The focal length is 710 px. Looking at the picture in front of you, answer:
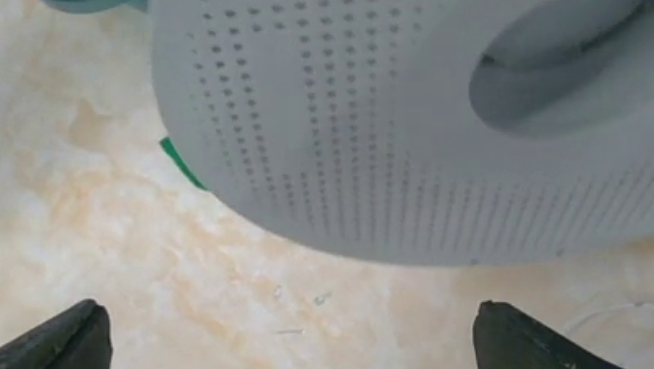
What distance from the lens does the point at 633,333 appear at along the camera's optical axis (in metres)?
0.31

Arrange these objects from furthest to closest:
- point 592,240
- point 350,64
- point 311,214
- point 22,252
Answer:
point 22,252 → point 592,240 → point 311,214 → point 350,64

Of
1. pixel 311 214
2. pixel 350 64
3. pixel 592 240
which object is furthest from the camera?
pixel 592 240

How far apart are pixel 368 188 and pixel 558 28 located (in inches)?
2.47

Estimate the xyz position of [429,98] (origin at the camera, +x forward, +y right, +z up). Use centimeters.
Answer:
(16.1, 2.3, 1.9)

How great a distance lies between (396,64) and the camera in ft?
0.49

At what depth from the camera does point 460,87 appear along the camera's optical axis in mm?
160

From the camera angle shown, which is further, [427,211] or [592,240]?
[592,240]

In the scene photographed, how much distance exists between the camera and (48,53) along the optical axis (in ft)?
1.52

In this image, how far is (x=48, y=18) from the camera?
47.2 cm

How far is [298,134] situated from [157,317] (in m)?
0.25

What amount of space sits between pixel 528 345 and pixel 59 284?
359 mm

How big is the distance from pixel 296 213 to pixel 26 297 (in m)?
0.29

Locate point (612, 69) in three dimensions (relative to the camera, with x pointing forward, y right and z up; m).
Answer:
(0.172, 0.068, 0.028)

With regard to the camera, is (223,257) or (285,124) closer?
(285,124)

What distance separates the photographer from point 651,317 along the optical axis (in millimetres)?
313

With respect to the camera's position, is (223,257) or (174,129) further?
(223,257)

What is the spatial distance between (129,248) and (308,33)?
29.7 cm

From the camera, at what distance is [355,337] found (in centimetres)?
35.3

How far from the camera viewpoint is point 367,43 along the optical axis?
0.473 feet

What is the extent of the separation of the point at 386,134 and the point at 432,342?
0.19 meters

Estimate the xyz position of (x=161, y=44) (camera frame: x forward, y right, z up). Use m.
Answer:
(0.141, -0.033, 0.028)

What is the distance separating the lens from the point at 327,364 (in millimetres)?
354
